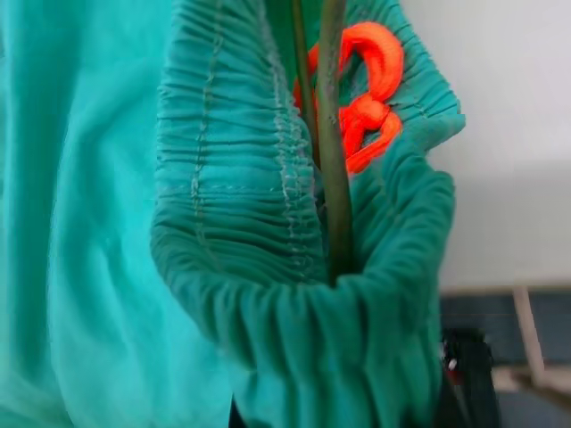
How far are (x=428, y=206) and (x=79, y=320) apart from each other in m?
0.131

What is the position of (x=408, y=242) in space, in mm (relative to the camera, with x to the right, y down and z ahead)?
(25, 6, 69)

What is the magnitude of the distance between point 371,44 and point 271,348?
98mm

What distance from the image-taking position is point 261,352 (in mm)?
64

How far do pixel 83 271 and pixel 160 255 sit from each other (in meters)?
0.077

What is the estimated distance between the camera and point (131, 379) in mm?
123

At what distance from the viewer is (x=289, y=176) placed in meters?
0.091

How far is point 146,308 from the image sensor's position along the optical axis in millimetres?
129

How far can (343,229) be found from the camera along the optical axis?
0.083m

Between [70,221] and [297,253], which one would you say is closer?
[297,253]

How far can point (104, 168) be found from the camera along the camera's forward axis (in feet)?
0.465

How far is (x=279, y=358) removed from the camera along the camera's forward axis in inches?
2.48

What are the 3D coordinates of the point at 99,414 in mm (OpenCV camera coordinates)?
(-68, 75, 128)

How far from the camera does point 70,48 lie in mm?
148

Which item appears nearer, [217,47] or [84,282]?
[217,47]

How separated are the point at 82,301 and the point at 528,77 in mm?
206
